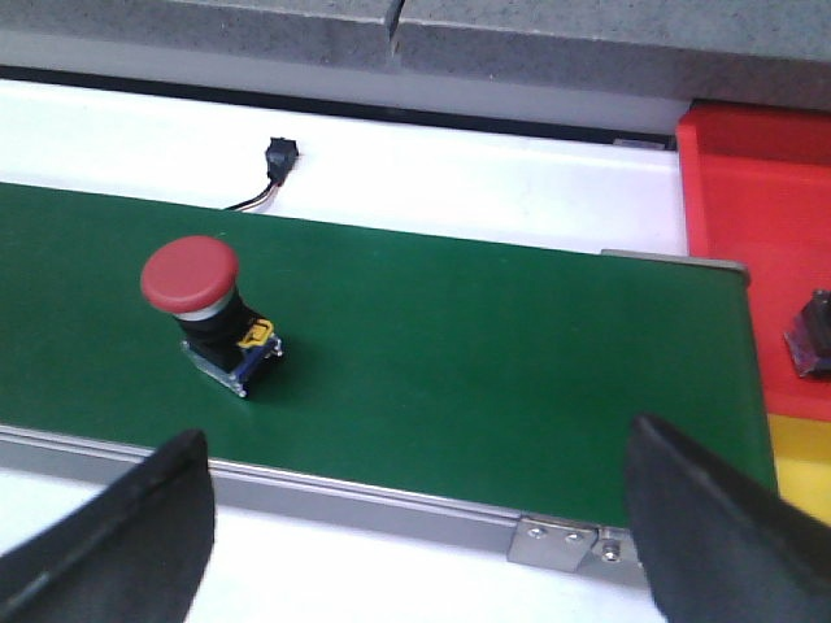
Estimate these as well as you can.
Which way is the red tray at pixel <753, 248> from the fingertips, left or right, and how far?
right: 22.8 centimetres
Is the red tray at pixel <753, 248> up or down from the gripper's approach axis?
down
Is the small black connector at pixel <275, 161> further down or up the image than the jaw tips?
up
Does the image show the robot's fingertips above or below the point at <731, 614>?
above
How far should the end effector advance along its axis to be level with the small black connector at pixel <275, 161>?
39.4 centimetres
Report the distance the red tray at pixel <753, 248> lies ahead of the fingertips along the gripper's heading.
32.8 centimetres
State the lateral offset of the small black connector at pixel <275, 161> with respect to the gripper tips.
left: 10.9 centimetres
